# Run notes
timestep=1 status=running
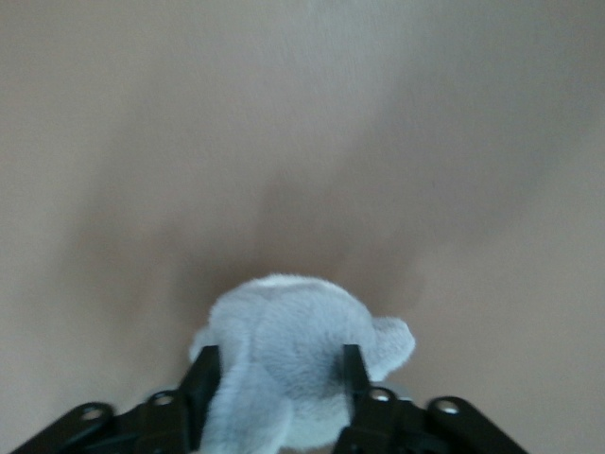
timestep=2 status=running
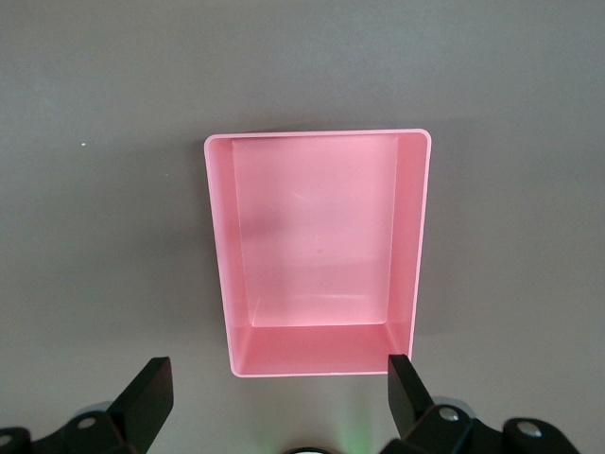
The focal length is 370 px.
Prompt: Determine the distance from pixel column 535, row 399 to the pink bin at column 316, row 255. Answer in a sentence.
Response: The pink bin at column 316, row 255 lies at a distance from pixel column 535, row 399 of about 0.480 metres.

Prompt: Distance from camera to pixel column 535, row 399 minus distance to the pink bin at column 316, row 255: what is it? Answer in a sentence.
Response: The depth of pixel column 535, row 399 exceeds that of the pink bin at column 316, row 255 by 0.099 metres.

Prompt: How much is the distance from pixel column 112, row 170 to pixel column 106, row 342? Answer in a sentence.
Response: The distance separating pixel column 112, row 170 and pixel column 106, row 342 is roughly 0.291 metres.

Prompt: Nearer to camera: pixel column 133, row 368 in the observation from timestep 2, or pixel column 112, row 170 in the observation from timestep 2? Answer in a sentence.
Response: Of pixel column 112, row 170 in the observation from timestep 2 and pixel column 133, row 368 in the observation from timestep 2, the one nearer the lens is pixel column 112, row 170 in the observation from timestep 2.

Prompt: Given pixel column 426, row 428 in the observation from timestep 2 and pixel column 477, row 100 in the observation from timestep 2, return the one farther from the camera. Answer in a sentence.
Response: In terms of distance to the camera, between pixel column 426, row 428 in the observation from timestep 2 and pixel column 477, row 100 in the observation from timestep 2 the larger belongs to pixel column 477, row 100 in the observation from timestep 2.

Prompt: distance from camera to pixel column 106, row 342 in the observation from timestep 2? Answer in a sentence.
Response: Pixel column 106, row 342 in the observation from timestep 2 sits 0.595 metres from the camera.

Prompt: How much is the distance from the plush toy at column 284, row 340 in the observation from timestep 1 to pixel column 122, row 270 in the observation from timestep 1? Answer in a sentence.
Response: A straight line from the plush toy at column 284, row 340 in the observation from timestep 1 to pixel column 122, row 270 in the observation from timestep 1 would be 0.119 metres long.

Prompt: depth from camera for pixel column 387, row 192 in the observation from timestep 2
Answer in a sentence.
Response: The range from the camera to pixel column 387, row 192 in the observation from timestep 2 is 0.505 metres.

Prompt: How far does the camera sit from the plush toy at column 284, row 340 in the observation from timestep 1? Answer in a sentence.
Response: The plush toy at column 284, row 340 in the observation from timestep 1 lies at roughly 0.153 metres from the camera.

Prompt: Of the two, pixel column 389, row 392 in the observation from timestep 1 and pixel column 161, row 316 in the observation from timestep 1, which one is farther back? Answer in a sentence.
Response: Out of pixel column 389, row 392 in the observation from timestep 1 and pixel column 161, row 316 in the observation from timestep 1, the one further from the camera is pixel column 161, row 316 in the observation from timestep 1.

